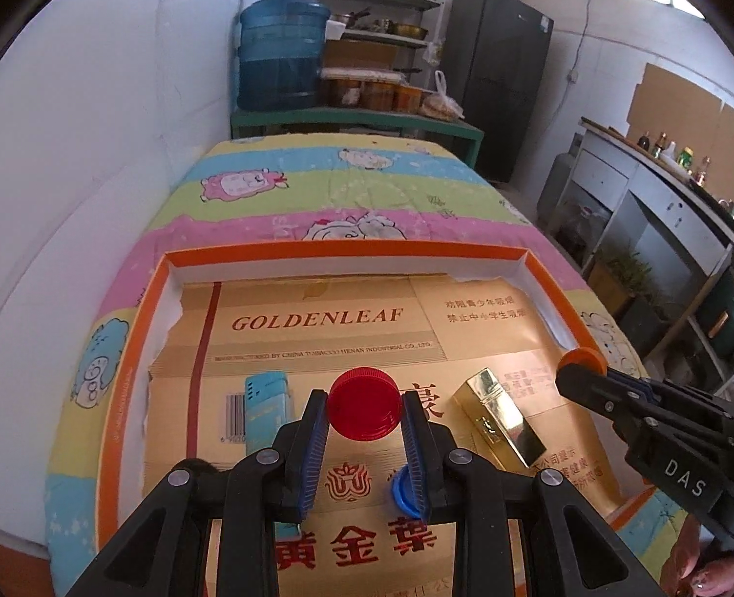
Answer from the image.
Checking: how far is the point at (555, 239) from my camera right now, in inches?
about 51.8 inches
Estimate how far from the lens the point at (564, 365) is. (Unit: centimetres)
about 13.6 centimetres
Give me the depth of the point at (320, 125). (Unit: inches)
about 33.2 inches
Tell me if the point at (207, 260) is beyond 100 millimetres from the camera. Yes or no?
yes
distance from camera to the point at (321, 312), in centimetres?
about 19.9 centimetres
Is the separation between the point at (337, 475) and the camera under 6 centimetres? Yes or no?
no
